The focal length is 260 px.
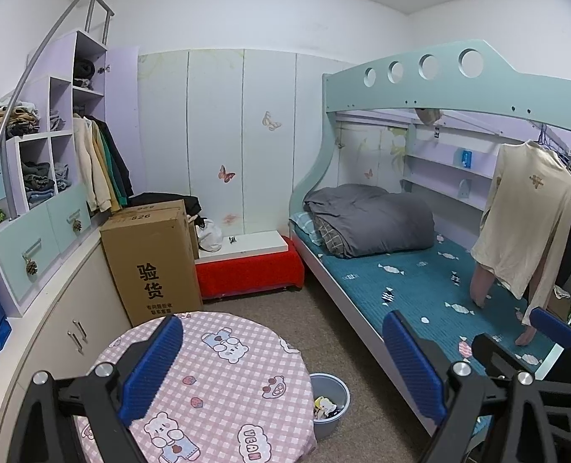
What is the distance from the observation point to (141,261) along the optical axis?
1.159 meters

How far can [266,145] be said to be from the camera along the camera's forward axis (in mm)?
1849

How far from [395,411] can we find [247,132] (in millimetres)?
1979

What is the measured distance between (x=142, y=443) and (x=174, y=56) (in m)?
2.046

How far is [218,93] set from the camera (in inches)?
63.11

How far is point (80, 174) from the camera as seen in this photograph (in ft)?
3.340

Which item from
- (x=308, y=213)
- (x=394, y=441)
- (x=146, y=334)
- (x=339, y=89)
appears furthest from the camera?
(x=308, y=213)

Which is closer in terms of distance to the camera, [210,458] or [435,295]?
[210,458]

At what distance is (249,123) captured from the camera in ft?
5.749

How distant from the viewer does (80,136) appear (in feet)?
3.188

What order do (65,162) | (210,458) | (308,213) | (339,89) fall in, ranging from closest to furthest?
(210,458) < (65,162) < (339,89) < (308,213)

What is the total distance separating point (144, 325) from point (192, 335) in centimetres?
16.5

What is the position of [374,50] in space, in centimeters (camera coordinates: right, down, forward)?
(78.5, -161.2, 178.2)

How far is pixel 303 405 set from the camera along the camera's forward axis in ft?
1.449

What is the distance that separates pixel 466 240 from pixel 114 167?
8.304 ft

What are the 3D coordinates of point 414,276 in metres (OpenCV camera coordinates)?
(0.765, 0.260, 1.387)

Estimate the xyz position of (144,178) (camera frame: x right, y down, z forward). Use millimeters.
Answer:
(-990, -388, 1612)

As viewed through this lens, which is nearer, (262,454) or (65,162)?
(262,454)

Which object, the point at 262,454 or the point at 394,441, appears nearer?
the point at 262,454

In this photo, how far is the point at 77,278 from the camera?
79.6 cm

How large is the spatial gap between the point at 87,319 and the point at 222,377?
76.2 cm

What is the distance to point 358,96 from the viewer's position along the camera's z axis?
1389mm

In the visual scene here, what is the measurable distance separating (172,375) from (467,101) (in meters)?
1.261
